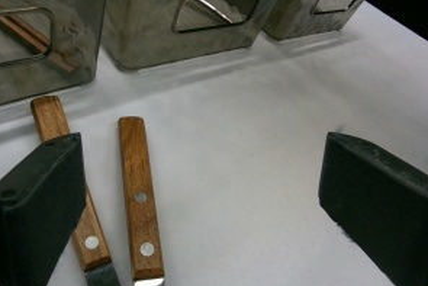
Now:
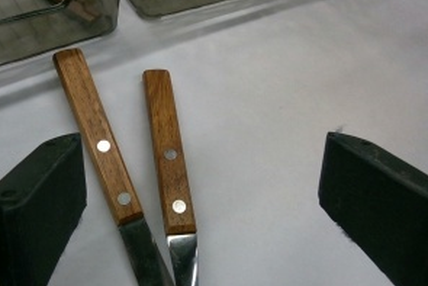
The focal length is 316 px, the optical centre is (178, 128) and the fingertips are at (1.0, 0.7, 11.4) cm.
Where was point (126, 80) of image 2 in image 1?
[102, 127]
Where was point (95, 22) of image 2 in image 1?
[74, 72]
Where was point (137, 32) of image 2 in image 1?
[114, 83]
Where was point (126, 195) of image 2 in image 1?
[94, 238]
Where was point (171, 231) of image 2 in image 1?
[138, 275]
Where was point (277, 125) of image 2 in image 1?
[249, 171]
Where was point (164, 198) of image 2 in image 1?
[132, 241]
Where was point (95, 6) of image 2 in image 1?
[74, 58]
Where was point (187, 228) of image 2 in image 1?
[155, 272]
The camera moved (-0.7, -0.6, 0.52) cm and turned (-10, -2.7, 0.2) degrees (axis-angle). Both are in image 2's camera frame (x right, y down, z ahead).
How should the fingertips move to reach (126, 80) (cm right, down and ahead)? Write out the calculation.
Same point in image 1: (102, 127)
Lens distortion: small
Without the rotation = (102, 127) rotated by (10, 2.7, -0.2) degrees = (116, 72)
Disparity in x = 116 - 126 = -10 px
Pixels from centre = 116 - 178 = -62 px
Depth = (focal length * move right - pixels from centre * move ahead) / disparity = (316 * (-0.7) - (-62) * 0.52) / (-10) = (-221.2 - (-32.24)) / (-10) = -188.96 / (-10) = 18.9 cm
Right of the camera = (x - centre x) * depth / focal length = (126 - 178) * 18.9 / 316 = -3.1 cm
Down from the camera = (y - centre y) * depth / focal length = (80 - 128) * 18.9 / 316 = -2.9 cm
Offset = (right, down, depth) - fingertips = (-3.1, -2.9, 18.9) - (1.0, 0.7, 11.4) = (-4.1, -3.6, 7.5) cm
Between the fingers? no
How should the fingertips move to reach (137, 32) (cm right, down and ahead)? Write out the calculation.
Same point in image 1: (114, 83)
Lens distortion: small, but the parallax is too slight for a reliable depth
Depth ~ 21.3 cm
Right of the camera = (x - centre x) * depth / focal length = (137 - 178) * 21.3 / 316 = -2.8 cm
Down from the camera = (y - centre y) * depth / focal length = (32 - 128) * 21.3 / 316 = -6.5 cm
Offset = (right, down, depth) - fingertips = (-2.8, -6.5, 21.3) - (1.0, 0.7, 11.4) = (-3.8, -7.2, 9.9) cm
Between the fingers? no
